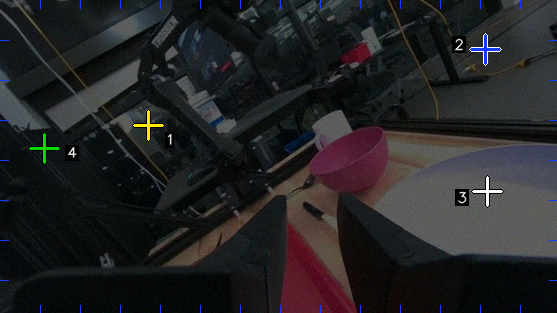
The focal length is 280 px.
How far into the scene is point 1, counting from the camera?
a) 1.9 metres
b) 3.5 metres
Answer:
b
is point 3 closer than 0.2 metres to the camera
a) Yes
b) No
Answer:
b
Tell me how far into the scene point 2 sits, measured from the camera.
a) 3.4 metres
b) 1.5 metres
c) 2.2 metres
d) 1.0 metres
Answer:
a
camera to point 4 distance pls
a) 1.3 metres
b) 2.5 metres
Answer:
b
